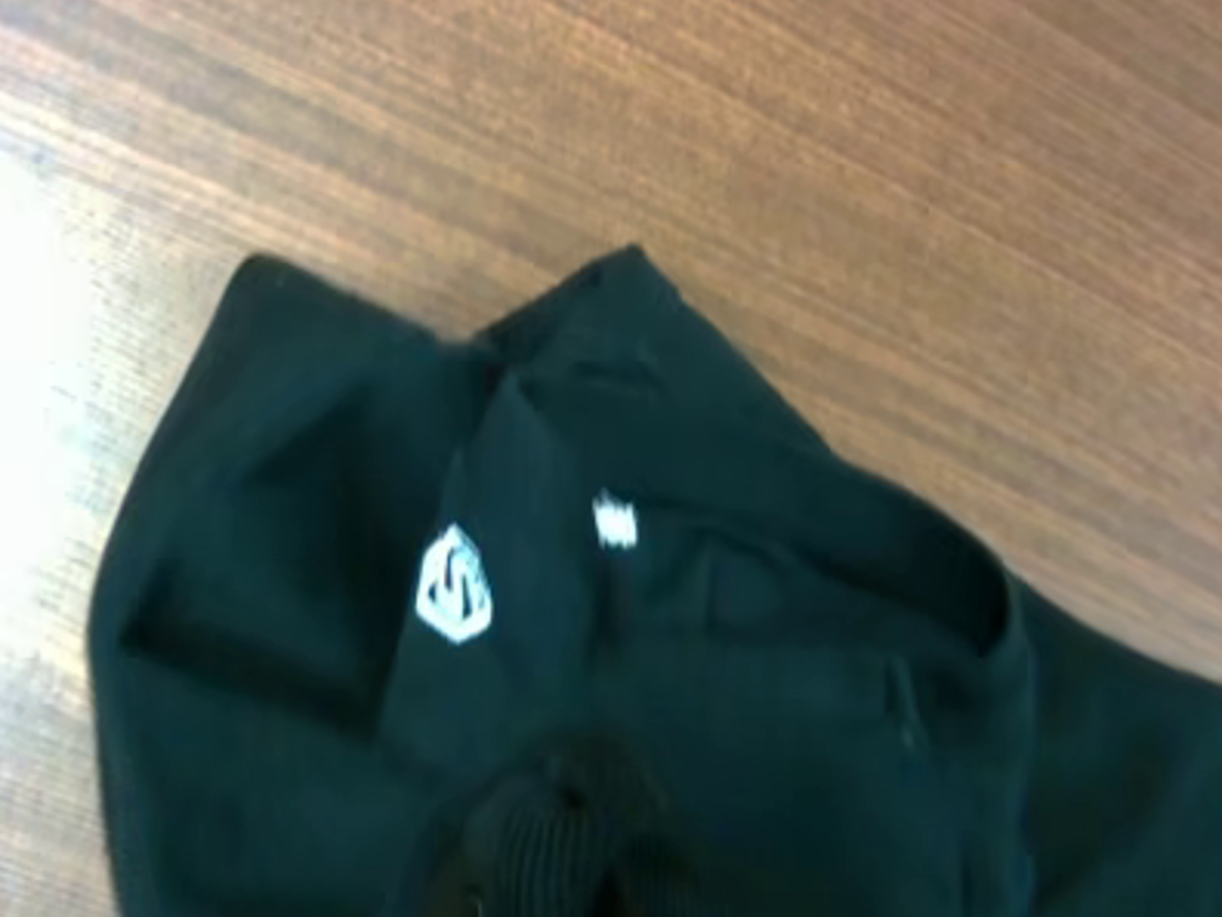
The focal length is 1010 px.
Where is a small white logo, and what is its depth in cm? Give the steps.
Location: (455, 597)
Opposite edges: (422, 555), (490, 623)
Size in the image = sqrt((490 - 422)**2 + (623 - 555)**2) = 96 px
True size ~ 2.0 cm
Distance from the camera = focal length * true size / size in the image = 1010 * 2.0 / 96 = 21.0 cm
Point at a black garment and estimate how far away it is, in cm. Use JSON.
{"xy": [982, 856], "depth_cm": 23.6}
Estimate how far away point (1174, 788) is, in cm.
24.9
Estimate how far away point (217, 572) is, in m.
0.204
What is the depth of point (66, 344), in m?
0.217
